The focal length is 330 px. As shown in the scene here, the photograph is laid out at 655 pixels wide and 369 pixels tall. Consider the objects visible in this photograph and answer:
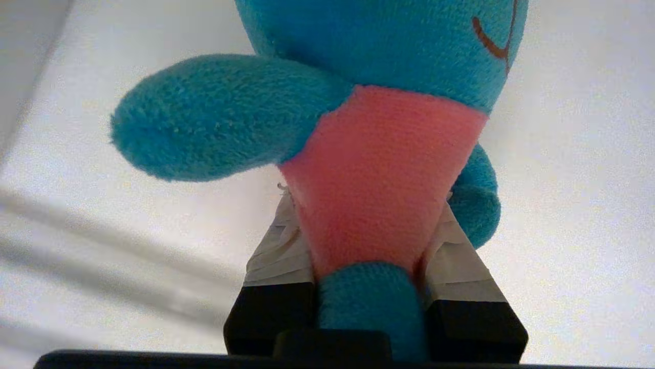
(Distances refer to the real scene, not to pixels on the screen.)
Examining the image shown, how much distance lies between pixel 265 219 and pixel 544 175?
0.545 ft

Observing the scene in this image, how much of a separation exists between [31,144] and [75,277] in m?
0.069

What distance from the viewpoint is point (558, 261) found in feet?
0.671

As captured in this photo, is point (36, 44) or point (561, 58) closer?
point (36, 44)

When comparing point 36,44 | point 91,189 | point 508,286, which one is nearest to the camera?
point 36,44

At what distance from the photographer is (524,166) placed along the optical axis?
0.196 m

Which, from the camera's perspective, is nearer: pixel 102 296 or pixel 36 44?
pixel 36 44

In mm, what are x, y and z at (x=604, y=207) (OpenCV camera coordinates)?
(173, 12, 206)

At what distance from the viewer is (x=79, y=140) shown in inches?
6.38

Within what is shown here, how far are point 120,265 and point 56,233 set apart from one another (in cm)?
3.4

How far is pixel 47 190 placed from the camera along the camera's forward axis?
0.534ft

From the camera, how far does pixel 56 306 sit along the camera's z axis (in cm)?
17.2

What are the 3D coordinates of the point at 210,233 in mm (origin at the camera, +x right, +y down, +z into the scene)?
(-62, 23, 175)

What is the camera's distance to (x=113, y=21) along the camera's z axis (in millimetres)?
159

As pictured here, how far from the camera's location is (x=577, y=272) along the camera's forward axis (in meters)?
0.207

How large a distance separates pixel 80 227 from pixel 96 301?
40 mm

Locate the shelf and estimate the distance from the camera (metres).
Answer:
[573, 153], 0.200 metres

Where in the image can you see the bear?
[378,169]

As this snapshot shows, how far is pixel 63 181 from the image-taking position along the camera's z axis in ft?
0.535
